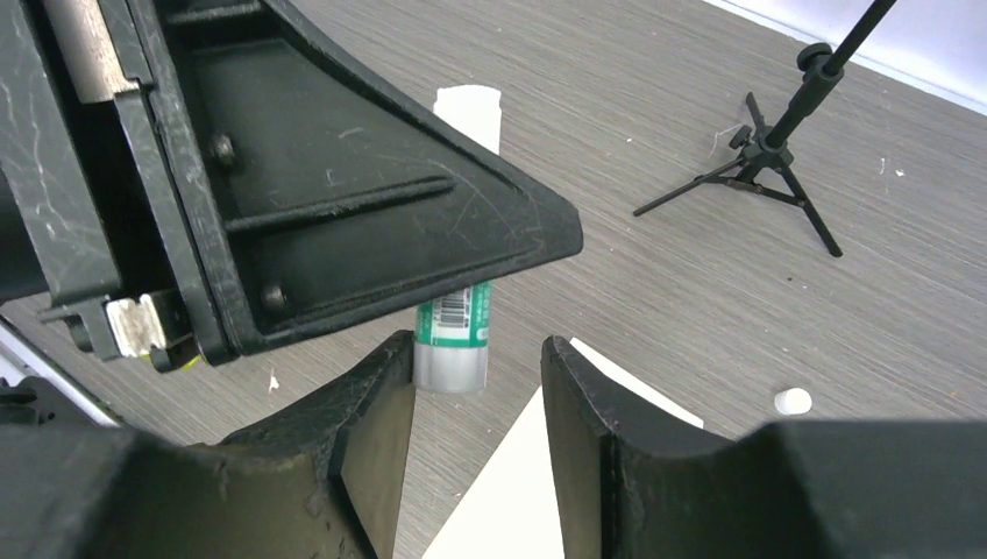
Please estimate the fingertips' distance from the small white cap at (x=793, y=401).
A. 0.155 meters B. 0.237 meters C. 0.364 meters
C. 0.364 meters
